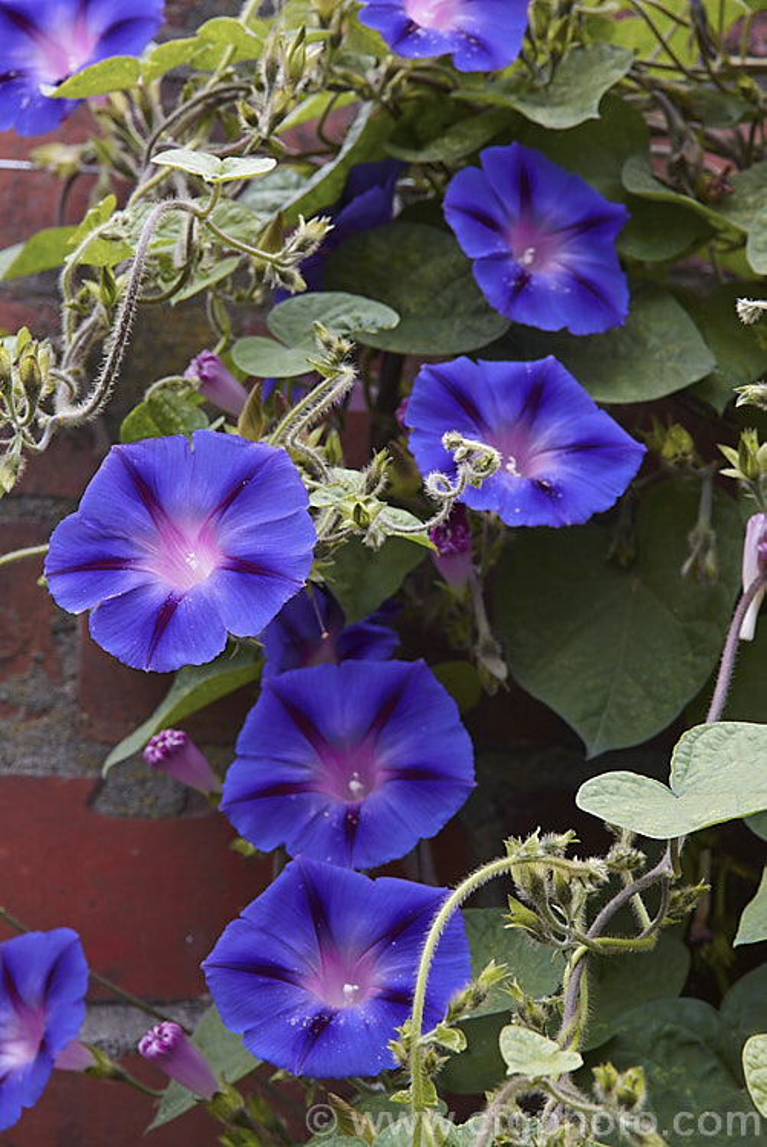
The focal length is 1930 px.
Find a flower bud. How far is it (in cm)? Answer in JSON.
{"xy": [179, 1059], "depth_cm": 61.0}
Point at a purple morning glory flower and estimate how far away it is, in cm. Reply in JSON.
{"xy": [184, 546], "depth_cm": 54.4}
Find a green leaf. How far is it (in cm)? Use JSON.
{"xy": [617, 618], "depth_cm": 65.8}
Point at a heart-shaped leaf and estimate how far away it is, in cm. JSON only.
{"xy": [535, 1054], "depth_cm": 46.4}
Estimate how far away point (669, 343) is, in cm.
65.3
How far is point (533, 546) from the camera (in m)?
0.67
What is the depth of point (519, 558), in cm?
67.0
